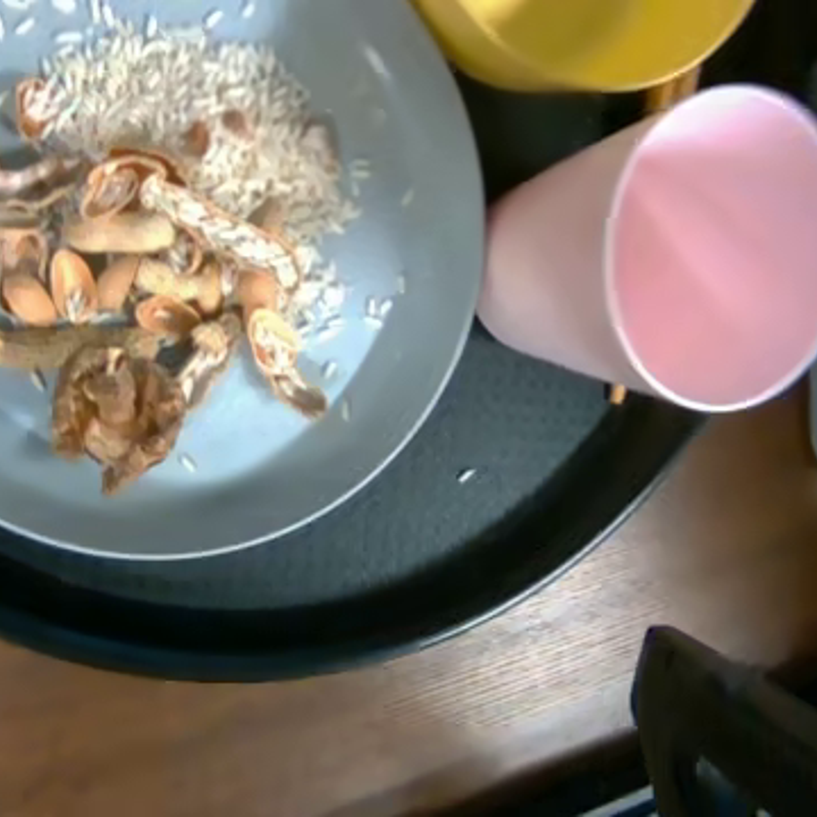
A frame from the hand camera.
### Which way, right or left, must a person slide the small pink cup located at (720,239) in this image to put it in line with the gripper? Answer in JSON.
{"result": "left"}

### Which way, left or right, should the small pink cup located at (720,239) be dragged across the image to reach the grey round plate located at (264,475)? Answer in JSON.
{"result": "left"}

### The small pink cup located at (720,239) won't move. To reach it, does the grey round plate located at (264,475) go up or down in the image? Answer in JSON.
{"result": "up"}

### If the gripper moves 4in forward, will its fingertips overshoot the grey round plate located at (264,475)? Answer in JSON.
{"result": false}

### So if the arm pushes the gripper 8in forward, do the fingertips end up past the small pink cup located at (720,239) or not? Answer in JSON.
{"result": true}

